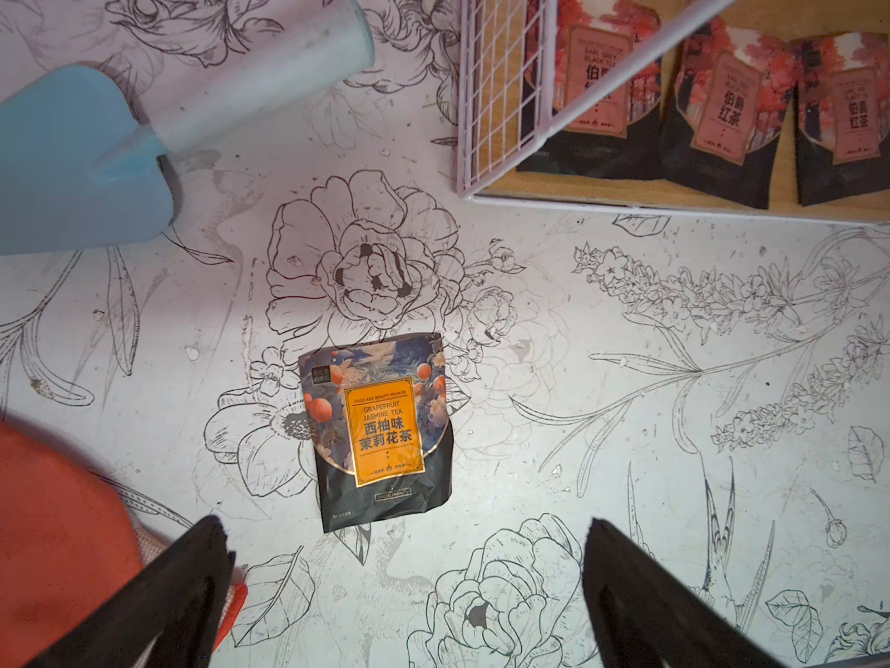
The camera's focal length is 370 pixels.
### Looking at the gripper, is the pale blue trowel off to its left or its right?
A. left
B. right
A.

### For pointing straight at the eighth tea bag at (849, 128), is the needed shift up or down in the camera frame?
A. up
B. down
A.

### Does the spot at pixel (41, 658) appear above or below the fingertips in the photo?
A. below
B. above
A.

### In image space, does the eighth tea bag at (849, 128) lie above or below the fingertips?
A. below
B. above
B.

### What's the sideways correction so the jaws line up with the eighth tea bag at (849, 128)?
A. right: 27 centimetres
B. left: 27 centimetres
A.

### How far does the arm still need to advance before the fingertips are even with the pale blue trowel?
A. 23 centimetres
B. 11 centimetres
B.

